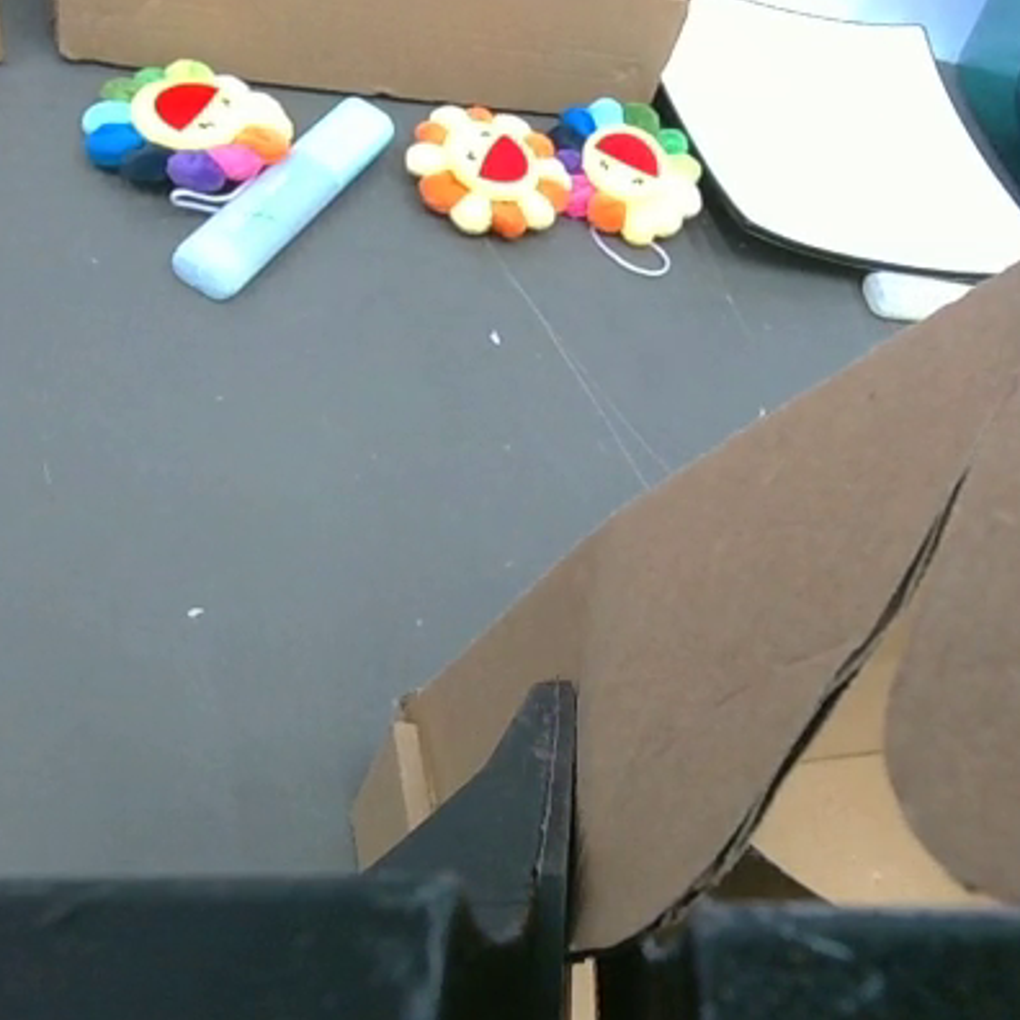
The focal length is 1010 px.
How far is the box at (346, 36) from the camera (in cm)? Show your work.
True size ≈ 25.7 cm
Opposite edges: (57, 36), (676, 36)
Size in the image = 676 − 57 = 619 px
Distance = focal length × true size / size in the image = 1010 × 25.7 / 619 = 41.9 cm
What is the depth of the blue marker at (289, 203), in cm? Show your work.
True size ≈ 2.3 cm
Opposite edges: (263, 175), (309, 223)
Size in the image = √((309 − 263)² + (223 − 175)²) = 66 px
Distance = focal length × true size / size in the image = 1010 × 2.3 / 66 = 35.2 cm
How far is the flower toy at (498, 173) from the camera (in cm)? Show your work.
True size ≈ 6.8 cm
Opposite edges: (405, 163), (569, 182)
Size in the image = √((569 − 405)² + (182 − 163)²) = 165 px
Distance = focal length × true size / size in the image = 1010 × 6.8 / 165 = 41.6 cm
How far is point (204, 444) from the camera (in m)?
0.307
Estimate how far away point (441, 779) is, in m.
0.207
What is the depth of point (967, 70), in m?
0.651
